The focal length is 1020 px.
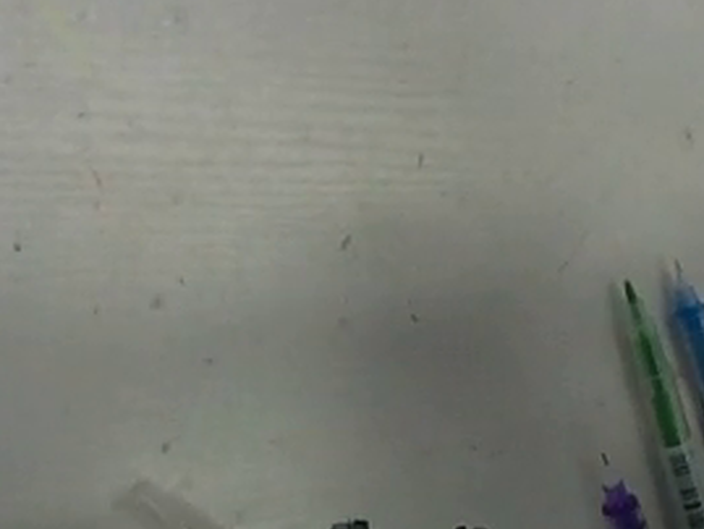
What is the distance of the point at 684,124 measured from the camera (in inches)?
10.66

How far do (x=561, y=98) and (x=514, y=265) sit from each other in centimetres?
4.4

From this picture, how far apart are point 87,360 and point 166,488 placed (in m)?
0.03

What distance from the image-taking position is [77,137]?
220 millimetres

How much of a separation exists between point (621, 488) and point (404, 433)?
0.07 m

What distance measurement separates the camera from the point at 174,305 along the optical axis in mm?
225

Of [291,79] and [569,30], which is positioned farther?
[569,30]

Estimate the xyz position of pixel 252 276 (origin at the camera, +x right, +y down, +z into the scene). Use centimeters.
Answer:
(-2.1, 0.3, 23.1)

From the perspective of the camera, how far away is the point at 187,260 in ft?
0.74

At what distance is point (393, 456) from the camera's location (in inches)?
9.49

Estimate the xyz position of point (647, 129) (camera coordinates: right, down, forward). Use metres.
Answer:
(0.078, -0.035, 0.267)

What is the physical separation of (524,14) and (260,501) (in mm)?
133

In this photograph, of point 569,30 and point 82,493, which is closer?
point 82,493

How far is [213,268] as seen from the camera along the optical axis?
22.8 cm

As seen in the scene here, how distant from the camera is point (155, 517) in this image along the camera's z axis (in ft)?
0.73

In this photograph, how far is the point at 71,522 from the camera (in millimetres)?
217

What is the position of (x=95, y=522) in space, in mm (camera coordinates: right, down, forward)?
(-53, 55, 219)

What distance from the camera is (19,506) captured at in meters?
0.21

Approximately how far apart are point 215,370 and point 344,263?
1.49 inches

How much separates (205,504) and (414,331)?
62 millimetres
